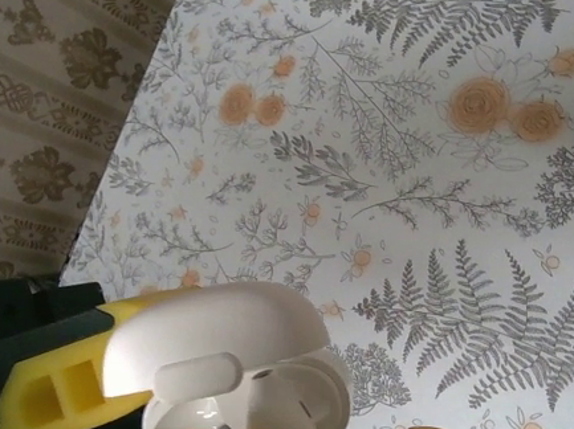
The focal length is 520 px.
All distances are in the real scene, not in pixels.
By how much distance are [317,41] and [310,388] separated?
1.263 feet

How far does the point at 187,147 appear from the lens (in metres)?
0.502

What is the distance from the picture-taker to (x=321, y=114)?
0.422 m

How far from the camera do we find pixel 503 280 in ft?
1.032

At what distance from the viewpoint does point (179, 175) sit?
19.71 inches

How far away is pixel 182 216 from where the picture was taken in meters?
0.486

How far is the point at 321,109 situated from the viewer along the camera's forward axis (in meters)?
0.424

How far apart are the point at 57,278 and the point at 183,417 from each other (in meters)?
0.594

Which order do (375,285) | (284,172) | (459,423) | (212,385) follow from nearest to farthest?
(212,385), (459,423), (375,285), (284,172)

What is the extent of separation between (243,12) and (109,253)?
271 mm

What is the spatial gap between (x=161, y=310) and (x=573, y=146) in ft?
0.976

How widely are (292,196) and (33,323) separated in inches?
10.92

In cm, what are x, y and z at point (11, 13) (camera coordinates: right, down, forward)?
(-26.9, -19.5, 52.6)

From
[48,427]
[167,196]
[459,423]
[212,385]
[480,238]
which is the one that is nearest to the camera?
[212,385]

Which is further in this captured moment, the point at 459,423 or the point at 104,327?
the point at 459,423

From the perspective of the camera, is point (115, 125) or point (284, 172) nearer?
point (284, 172)

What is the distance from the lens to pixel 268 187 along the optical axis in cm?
43.6

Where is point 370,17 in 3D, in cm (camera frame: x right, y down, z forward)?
(6.6, -15.4, 41.7)

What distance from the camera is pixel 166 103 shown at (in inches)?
21.04

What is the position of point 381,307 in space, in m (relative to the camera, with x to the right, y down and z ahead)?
(0.065, 0.065, 0.355)

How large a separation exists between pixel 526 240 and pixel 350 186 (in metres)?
0.133

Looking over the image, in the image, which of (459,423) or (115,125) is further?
(115,125)

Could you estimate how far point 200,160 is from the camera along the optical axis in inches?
19.23
